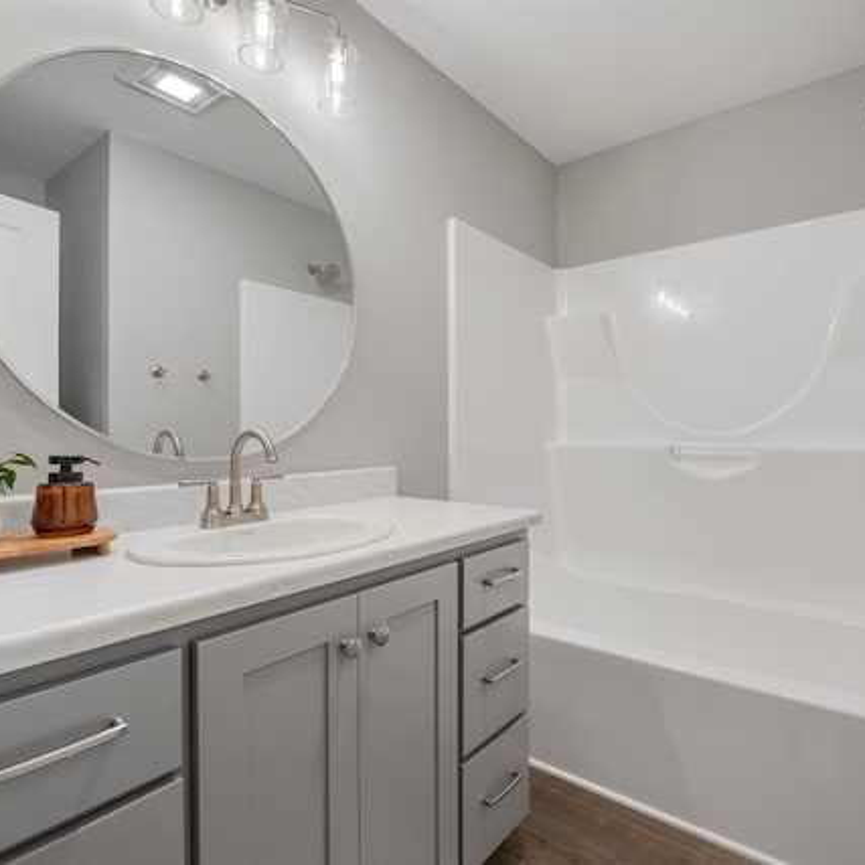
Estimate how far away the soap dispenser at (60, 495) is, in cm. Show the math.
Edges: (65, 455), (65, 536)
True size ≈ 14.3 cm
Apparent size = 536 - 455 = 81 px
Focal length ≈ 560 px
Distance = focal length * true size / apparent size = 560 * 14.3 / 81 = 98.9 cm
